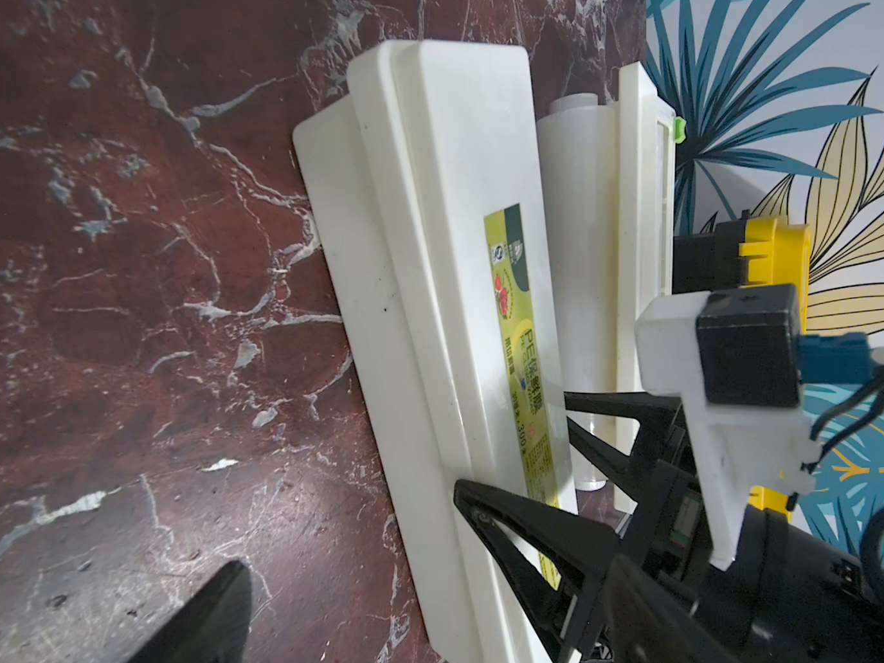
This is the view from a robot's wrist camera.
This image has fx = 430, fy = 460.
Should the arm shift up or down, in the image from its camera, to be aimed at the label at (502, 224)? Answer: up
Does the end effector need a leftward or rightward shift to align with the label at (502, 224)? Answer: right
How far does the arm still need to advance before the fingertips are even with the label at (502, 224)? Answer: 5.4 inches
